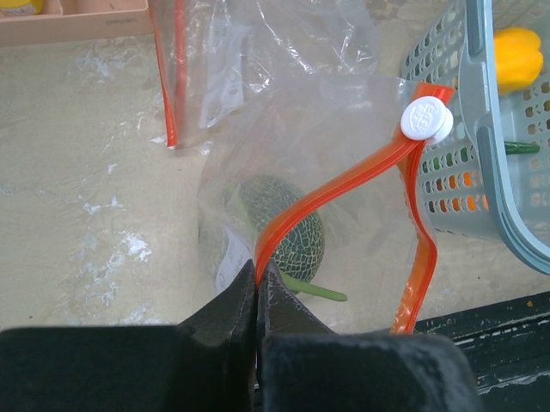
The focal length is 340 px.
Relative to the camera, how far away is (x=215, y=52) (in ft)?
1.27

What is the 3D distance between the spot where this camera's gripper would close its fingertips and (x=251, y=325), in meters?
0.07

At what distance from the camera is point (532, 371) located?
42.2 cm

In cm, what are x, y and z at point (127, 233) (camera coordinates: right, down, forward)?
(-16.7, 2.7, 36.7)

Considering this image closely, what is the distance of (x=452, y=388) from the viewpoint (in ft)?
0.10

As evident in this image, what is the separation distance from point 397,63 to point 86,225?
419mm

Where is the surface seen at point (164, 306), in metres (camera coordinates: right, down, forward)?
(-0.127, 0.108, 0.369)

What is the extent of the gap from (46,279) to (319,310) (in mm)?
301

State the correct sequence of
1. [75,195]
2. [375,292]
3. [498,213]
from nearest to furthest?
[498,213] → [75,195] → [375,292]

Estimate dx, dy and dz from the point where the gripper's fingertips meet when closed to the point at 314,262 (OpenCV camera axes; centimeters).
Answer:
(3.8, 2.2, 14.4)

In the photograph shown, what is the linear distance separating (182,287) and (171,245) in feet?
0.16

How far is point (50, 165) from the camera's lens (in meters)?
0.36

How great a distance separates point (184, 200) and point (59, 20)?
0.22m

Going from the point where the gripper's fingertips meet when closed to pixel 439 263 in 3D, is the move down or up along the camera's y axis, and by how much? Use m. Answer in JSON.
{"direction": "down", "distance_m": 0.044}

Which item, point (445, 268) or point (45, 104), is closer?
point (45, 104)

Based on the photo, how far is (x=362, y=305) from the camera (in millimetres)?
402

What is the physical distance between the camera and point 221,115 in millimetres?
388

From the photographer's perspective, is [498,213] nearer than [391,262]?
Yes

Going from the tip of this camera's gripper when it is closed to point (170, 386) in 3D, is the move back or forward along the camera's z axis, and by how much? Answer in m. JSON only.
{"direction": "back", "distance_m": 0.115}

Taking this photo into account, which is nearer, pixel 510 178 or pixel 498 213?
pixel 498 213

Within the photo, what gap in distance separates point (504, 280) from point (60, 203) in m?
0.54

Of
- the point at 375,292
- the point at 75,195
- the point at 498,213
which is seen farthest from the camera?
the point at 375,292

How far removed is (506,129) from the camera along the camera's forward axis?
431 millimetres

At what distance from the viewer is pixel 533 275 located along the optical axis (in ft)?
1.43

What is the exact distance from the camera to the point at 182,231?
1.232 feet

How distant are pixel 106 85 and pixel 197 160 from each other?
0.430 ft

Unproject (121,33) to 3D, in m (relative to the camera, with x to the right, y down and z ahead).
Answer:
(-0.177, -0.197, 0.370)
